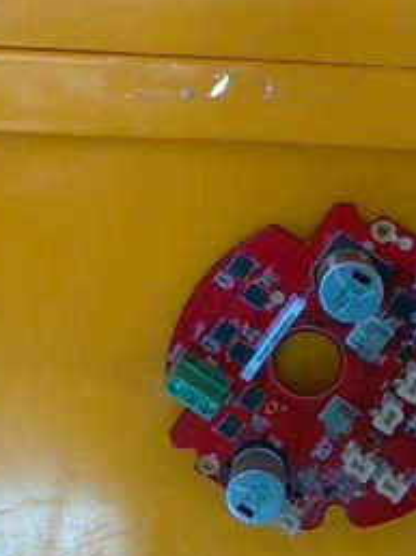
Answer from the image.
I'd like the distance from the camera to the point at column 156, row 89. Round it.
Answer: About 6 in
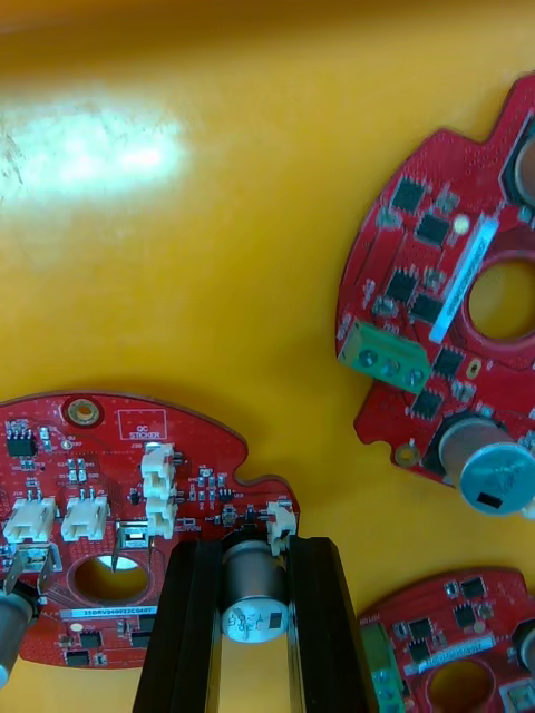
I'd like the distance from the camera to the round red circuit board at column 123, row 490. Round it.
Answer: About 4 in
